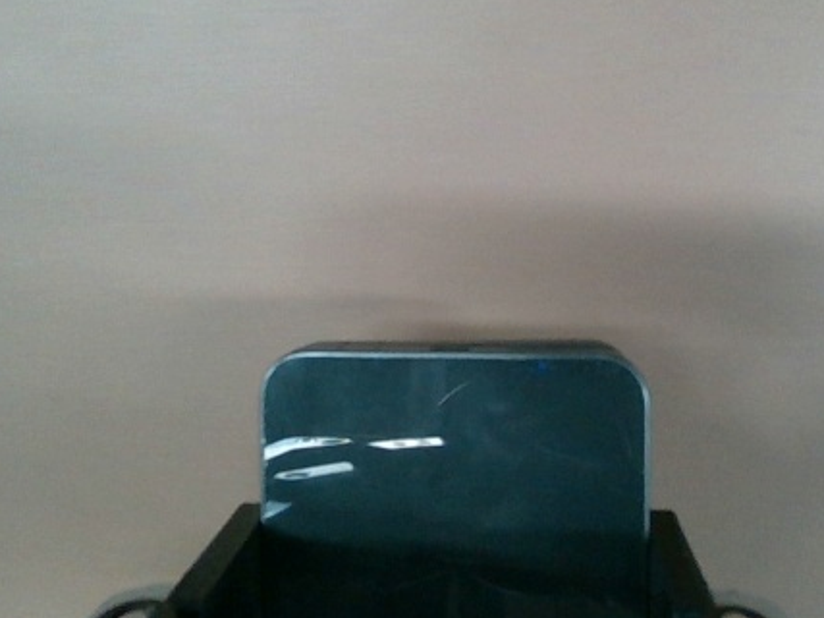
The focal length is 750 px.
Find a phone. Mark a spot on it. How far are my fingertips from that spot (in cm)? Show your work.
Where the fingertips would meet: at (463, 537), depth ≈ 16.4 cm
Phone: at (458, 485), depth ≈ 13.6 cm
Forward = object depth − fingertip depth = 13.6 − 16.4 = -2.8 cm
Right of the fingertips ≈ 0.1 cm
Down from the fingertips ≈ -2.0 cm
Straight-line distance = √(forward² + right² + down²) = √((-2.8)² + 0.1² + (-2.0)²) = 3.4 cm
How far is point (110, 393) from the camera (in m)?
0.210
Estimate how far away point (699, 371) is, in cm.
21.1
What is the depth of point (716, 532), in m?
0.220
